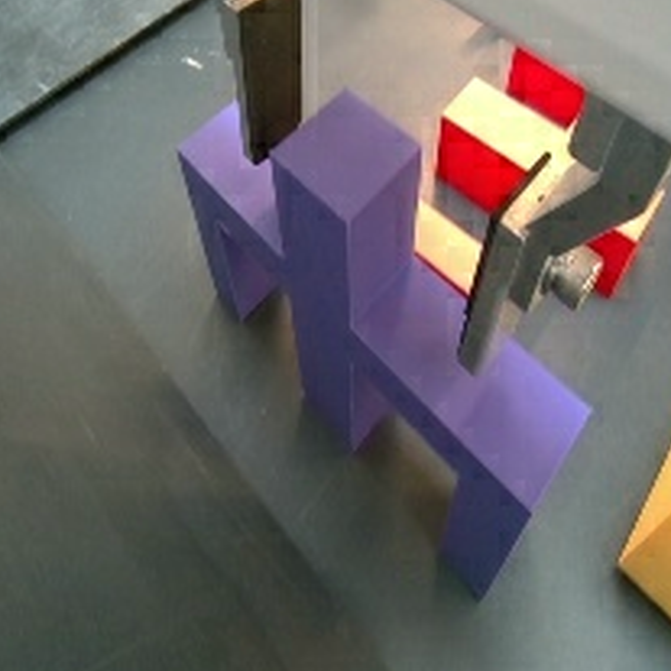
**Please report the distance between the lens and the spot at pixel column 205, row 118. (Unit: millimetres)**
305 millimetres

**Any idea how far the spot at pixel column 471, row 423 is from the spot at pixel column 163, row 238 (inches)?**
7.4 inches

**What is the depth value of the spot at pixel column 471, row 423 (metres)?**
0.138 metres

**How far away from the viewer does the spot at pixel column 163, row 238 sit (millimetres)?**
264 millimetres

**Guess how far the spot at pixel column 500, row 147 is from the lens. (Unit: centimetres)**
23.8 centimetres

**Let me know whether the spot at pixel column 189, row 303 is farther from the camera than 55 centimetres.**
no

